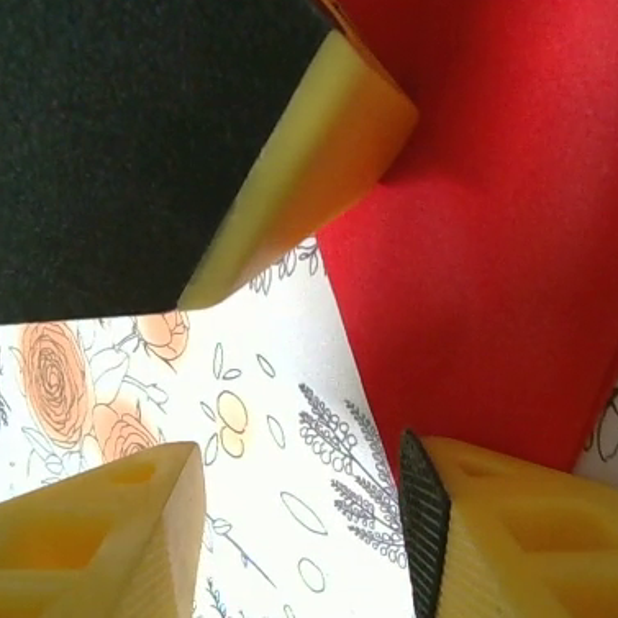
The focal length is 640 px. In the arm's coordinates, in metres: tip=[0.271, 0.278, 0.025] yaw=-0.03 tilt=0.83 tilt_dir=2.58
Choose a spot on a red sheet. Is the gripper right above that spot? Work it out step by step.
Red sheet: at (587, 4)
Where the gripper would land: (364, 440)
Error right in the image ~ 0.035 m
Error up in the image ~ 0.062 m
Image right, in the arm's axes = (cos(yaw), sin(yaw)) = (cos(-0.03), sin(-0.03)) = (1.000, -0.030)
Image up, in the arm's axes = (-sin(yaw), cos(yaw)) = (0.030, 1.000)
Move = error right * image right + error up * image up = 0.035 * (1.000, -0.030) + 0.062 * (0.030, 1.000) = (0.037, 0.061) m
New position = tip + move = (0.271, 0.278) + (0.037, 0.061) = (0.308, 0.339) m
Distance to move = sqrt(0.037**2 + 0.061**2) = 0.071 m
Lined up (within 0.02 m)? 0.071 >= 0.02, so no
